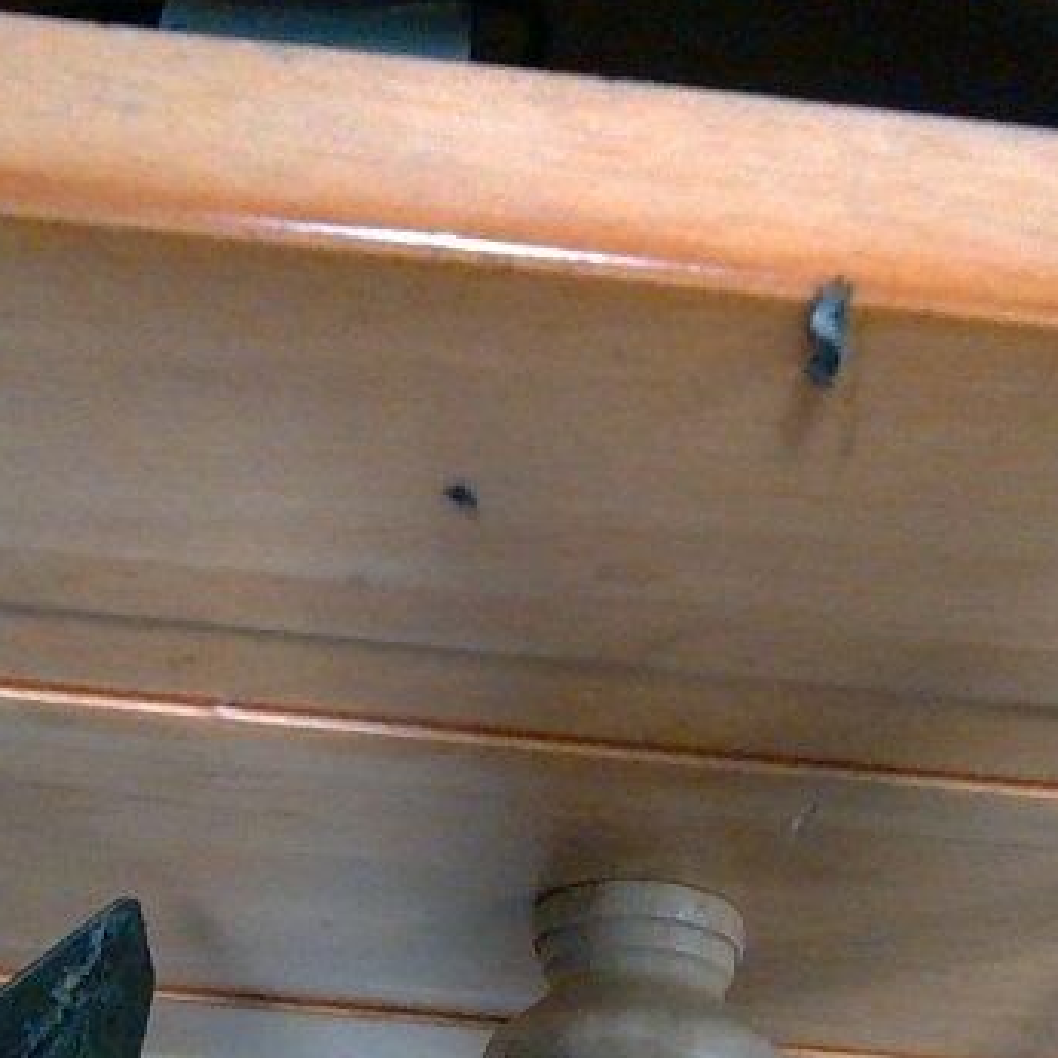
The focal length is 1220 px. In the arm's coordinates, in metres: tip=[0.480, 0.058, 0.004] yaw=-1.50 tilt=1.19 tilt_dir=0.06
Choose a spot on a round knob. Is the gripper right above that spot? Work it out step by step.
Round knob: at (640, 1028)
Where the gripper would land: (625, 930)
Offset right in the image ≈ 0.000 m
Offset up in the image ≈ -0.010 m
Image right, in the arm's axes = (cos(yaw), sin(yaw)) = (cos(-1.50), sin(-1.50)) = (0.071, -0.997)
Image up, in the arm's axes = (-sin(yaw), cos(yaw)) = (0.997, 0.071)
Move = offset right × image right + offset up × image up = 0.000 × (0.071, -0.997) + (-0.010) × (0.997, 0.071) = (-0.010, -0.001) m
Goal = tip + move = (0.480, 0.058) + (-0.010, -0.001) = (0.470, 0.057) m
Distance to move = √((-0.010)² + (-0.001)²) = 0.010 m
Lined up (within 0.02 m)? 0.010 < 0.02, so yes
